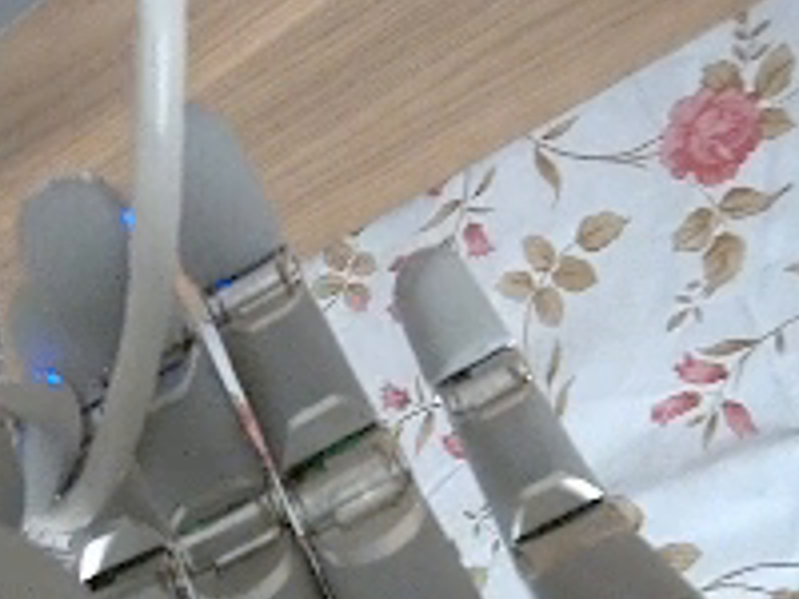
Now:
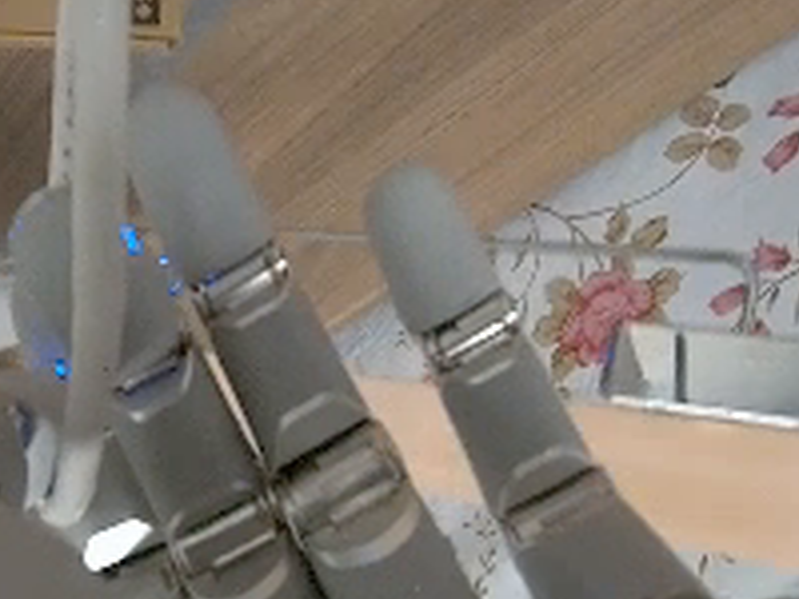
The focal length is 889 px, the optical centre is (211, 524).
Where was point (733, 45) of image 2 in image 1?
[363, 206]
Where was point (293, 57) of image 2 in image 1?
out of view
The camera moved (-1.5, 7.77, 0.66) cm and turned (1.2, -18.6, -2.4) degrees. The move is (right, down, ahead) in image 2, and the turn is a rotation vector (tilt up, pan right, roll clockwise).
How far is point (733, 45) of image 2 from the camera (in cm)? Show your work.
In image 1: (363, 206)
Lens distortion: small, but non-square pixels can throw off triangulation
Depth ≈ 47.3 cm
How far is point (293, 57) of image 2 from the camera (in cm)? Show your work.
In image 1: out of view, so can't triangulate
Depth ≈ 45.9 cm
